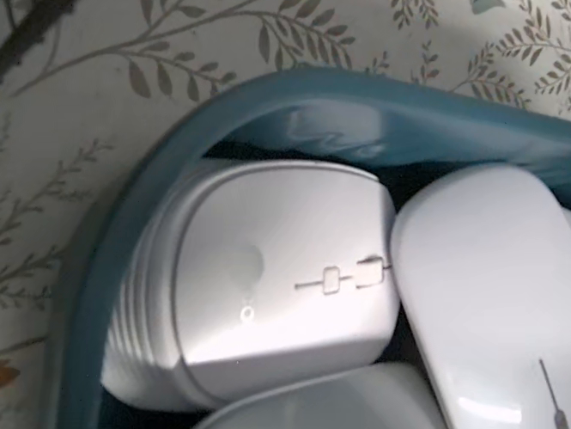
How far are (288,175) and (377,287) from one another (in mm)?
34

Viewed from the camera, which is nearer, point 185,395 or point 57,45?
point 185,395

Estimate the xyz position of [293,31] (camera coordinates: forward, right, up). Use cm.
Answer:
(17.9, 0.2, 5.5)

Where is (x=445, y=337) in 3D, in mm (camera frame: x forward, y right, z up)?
(143, 38, -27)

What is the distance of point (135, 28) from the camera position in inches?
5.93

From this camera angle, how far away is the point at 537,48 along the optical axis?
0.819ft

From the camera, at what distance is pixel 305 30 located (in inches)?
7.14

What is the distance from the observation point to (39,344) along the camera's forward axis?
142 mm

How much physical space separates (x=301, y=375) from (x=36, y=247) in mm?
69

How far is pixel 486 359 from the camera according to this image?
146mm

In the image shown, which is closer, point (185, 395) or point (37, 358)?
point (185, 395)

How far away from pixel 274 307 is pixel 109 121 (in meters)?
0.064

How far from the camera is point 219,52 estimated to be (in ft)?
0.541

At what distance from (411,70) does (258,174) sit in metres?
0.107

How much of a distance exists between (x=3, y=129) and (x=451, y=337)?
0.116 m

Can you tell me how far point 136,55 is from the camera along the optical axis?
151 millimetres

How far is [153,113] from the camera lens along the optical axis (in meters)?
0.155

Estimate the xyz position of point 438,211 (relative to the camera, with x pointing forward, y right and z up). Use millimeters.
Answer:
(147, 38, 1)

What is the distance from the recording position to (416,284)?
14.2 centimetres

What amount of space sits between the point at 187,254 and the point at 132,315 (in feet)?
0.050
